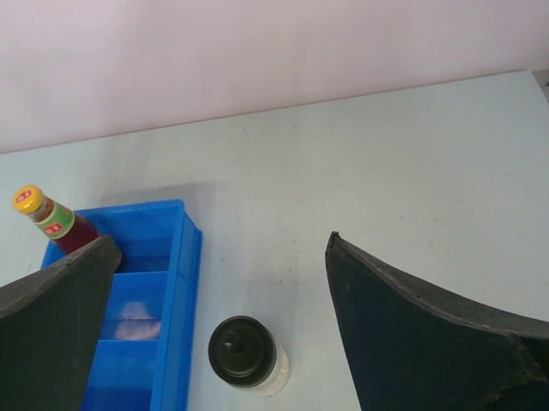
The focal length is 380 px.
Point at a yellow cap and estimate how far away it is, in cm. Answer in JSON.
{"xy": [27, 202], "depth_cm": 40.5}
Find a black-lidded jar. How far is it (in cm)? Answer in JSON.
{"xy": [248, 359], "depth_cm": 33.6}
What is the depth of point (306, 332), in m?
0.438
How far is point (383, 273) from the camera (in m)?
0.103
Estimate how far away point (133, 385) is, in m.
0.459
